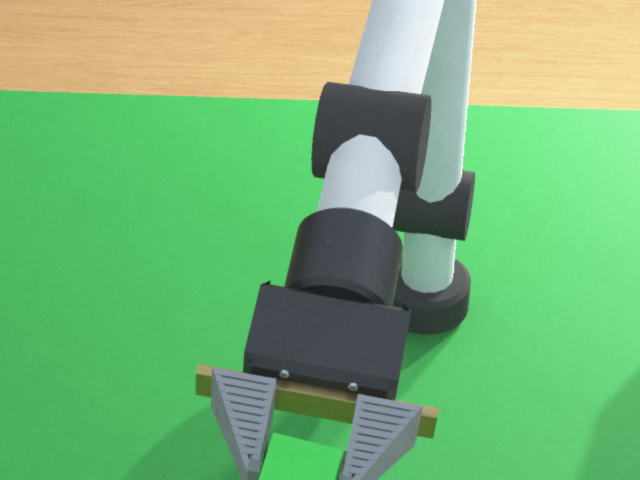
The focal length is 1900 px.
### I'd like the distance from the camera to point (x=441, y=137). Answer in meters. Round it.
1.4

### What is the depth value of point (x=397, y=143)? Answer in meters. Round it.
1.0

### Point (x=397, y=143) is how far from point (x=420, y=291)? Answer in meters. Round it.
0.5

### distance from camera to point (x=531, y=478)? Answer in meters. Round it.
1.4

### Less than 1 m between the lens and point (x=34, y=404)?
no

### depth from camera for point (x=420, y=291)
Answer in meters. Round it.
1.5

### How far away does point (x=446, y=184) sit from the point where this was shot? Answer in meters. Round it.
1.4

